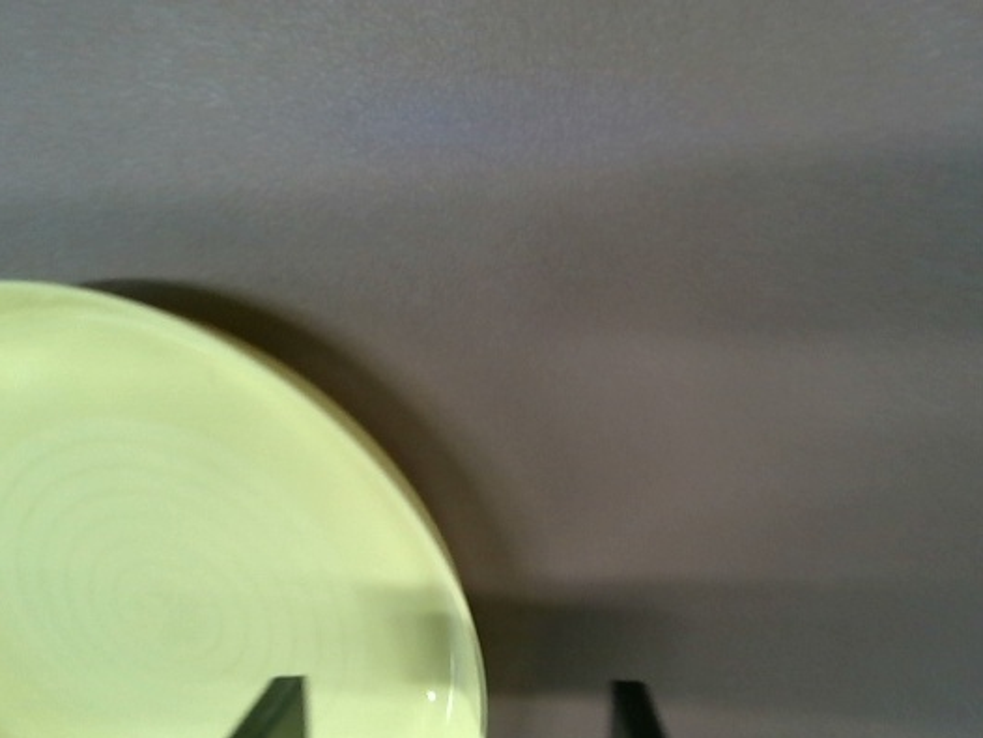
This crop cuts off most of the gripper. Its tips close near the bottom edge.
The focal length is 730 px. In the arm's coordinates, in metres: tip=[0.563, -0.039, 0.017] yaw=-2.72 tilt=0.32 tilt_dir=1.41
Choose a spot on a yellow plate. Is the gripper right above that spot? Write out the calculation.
Yellow plate: at (152, 580)
Going straight down, the gripper lands at: (469, 695)
Offset right in the image ≈ -0.087 m
Offset up in the image ≈ 0.016 m
Image right, in the arm's axes = (cos(yaw), sin(yaw)) = (cos(-2.72), sin(-2.72)) = (-0.912, -0.409)
Image up, in the arm's axes = (-sin(yaw), cos(yaw)) = (0.409, -0.912)
Move = offset right × image right + offset up × image up = -0.087 × (-0.912, -0.409) + 0.016 × (0.409, -0.912) = (0.086, 0.021) m
Target = tip + move = (0.563, -0.039) + (0.086, 0.021) = (0.649, -0.018) m
Distance to move = √(0.086² + 0.021²) = 0.089 m
Lined up (within 0.02 m)? 0.089 ≥ 0.02, so no
